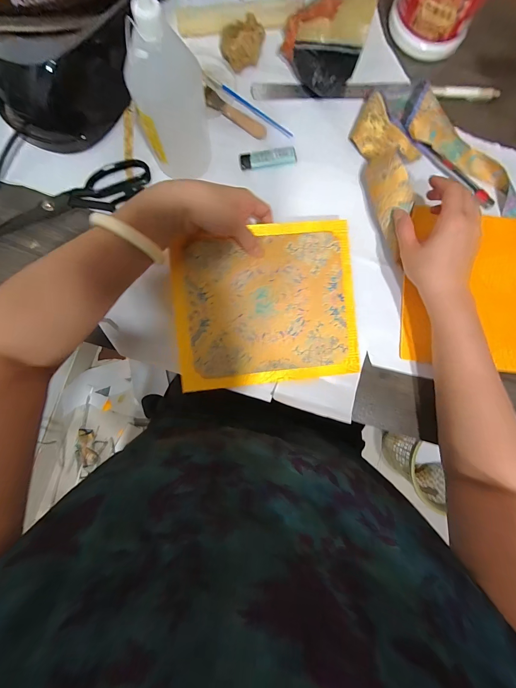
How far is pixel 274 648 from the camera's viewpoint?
0.13 meters

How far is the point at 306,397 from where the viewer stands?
386 millimetres

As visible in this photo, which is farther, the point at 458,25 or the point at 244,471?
the point at 458,25

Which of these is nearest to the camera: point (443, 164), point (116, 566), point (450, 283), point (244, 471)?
point (116, 566)

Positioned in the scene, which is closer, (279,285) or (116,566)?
(116,566)

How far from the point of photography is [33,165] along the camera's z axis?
1.360 feet

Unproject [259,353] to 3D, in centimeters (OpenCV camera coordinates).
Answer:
(0.2, 1.3, 37.6)

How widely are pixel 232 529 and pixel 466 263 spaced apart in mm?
360

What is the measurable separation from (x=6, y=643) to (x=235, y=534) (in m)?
0.12

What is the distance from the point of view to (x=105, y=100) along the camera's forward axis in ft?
1.31

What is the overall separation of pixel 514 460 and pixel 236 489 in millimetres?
279

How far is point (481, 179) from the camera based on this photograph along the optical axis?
0.42 metres

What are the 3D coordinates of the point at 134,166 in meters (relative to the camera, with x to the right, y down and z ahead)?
(-0.172, -0.248, 0.408)

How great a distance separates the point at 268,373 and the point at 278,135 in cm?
34.6

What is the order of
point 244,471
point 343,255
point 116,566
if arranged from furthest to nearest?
point 343,255
point 244,471
point 116,566

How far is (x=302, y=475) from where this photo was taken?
251mm

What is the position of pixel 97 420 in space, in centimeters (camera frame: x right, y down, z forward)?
(-56.6, 26.9, 103.0)

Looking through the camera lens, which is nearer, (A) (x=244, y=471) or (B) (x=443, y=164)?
(A) (x=244, y=471)

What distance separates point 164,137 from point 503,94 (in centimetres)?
52.2

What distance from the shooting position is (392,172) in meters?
0.38

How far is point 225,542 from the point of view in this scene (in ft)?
0.61

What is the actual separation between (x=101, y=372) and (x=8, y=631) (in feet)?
3.31

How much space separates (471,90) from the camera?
0.44 metres
